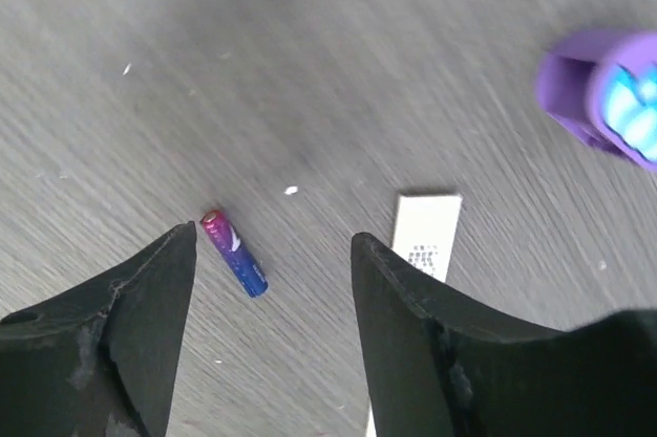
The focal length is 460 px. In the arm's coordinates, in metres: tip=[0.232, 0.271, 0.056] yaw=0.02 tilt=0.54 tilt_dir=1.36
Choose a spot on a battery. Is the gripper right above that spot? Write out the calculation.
Battery: at (224, 237)
Where the gripper would land: (258, 188)
Gap right in the image ≈ -0.015 m
Gap up in the image ≈ -0.019 m
Image right, in the arm's axes = (cos(yaw), sin(yaw)) = (cos(0.02), sin(0.02)) = (1.000, 0.020)
Image up, in the arm's axes = (-sin(yaw), cos(yaw)) = (-0.020, 1.000)
Move = gap right × image right + gap up × image up = -0.015 × (1.000, 0.020) + (-0.019) × (-0.020, 1.000) = (-0.015, -0.019) m
New position = tip + move = (0.232, 0.271) + (-0.015, -0.019) = (0.217, 0.252) m
Distance to move = √((-0.015)² + (-0.019)²) = 0.024 m
Lined up (within 0.02 m)? 0.024 ≥ 0.02, so no
